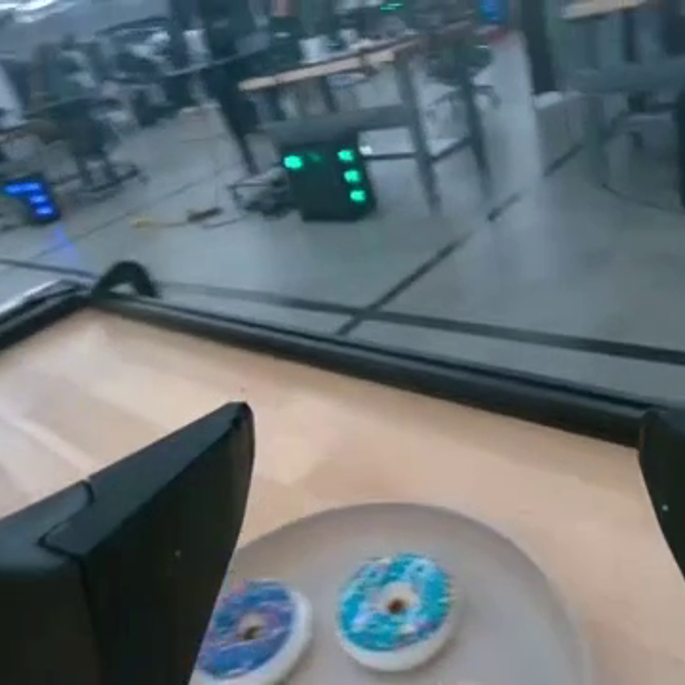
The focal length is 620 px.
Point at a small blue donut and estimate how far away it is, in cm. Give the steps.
Pixel: (398, 598)
Opposite edges: (339, 603), (451, 603)
Span in pixels = 451 − 339 = 112 px
Actual span ≈ 4.7 cm
Distance from the camera = focal length × actual span / span in pixels = 620 × 4.7 / 112 = 26.0 cm
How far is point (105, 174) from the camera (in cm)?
475.0
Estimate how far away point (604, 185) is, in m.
2.97
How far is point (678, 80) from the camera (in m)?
2.58
